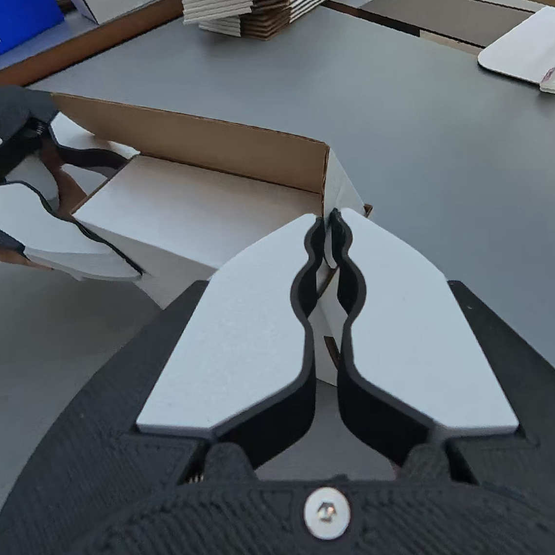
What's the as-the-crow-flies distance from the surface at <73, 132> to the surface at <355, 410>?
About 249 mm.

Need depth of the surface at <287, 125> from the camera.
About 399 mm.

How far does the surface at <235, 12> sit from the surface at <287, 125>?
About 246 mm.

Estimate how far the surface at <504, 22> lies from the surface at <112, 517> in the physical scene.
About 564 mm.

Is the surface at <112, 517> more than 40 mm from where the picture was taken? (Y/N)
Y.

